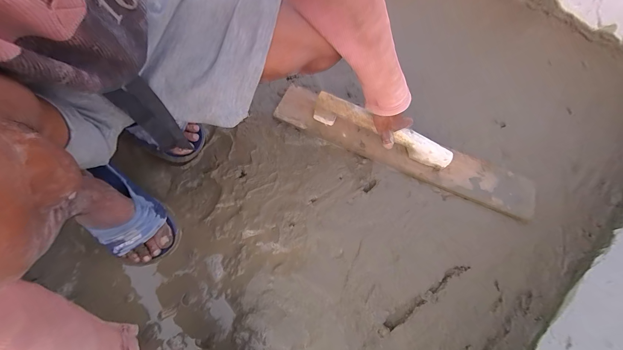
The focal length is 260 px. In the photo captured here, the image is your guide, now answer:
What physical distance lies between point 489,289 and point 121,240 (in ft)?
2.25

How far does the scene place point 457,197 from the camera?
564 millimetres

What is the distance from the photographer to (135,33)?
0.784ft

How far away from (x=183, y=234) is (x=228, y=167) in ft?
0.52

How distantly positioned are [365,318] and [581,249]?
0.47m

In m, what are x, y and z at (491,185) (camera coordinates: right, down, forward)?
(0.389, 0.022, 0.571)

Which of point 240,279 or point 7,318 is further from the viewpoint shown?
point 240,279

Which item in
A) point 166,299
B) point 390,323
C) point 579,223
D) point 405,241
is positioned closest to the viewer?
point 390,323

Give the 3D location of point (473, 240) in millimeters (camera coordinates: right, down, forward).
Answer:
(328, 134, 534)

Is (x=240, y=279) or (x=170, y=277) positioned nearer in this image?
(x=240, y=279)

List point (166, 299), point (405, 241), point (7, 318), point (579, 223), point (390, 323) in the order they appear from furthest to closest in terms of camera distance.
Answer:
1. point (166, 299)
2. point (579, 223)
3. point (405, 241)
4. point (390, 323)
5. point (7, 318)

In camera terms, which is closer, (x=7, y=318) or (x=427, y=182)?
(x=7, y=318)

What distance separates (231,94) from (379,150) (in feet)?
1.09

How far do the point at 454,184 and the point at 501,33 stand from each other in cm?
69.5

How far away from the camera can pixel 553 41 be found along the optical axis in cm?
75.9

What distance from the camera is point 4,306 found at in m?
0.24

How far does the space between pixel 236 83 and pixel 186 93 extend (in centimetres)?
7.3

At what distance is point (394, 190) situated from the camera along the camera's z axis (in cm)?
56.5

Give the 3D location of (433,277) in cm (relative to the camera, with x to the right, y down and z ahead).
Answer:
(23.3, 19.6, 50.6)

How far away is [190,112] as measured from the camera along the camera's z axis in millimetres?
422

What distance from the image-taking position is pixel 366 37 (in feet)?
1.20

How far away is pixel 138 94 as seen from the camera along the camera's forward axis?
1.175 ft

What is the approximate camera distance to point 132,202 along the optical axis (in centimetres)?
46.0
